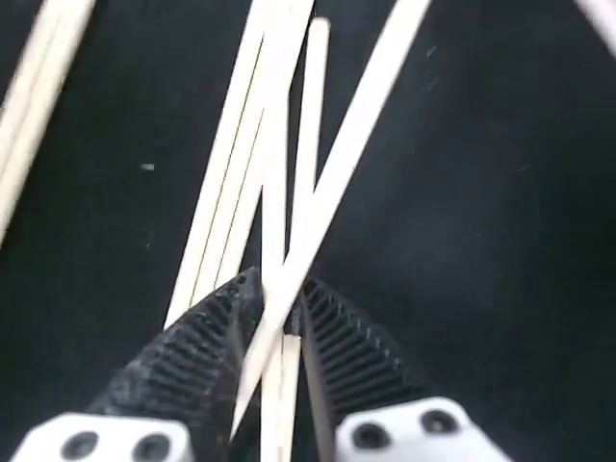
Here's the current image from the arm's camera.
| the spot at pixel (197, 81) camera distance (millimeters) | 140 |
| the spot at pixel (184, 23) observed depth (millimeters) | 139 |
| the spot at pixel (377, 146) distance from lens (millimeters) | 142 |
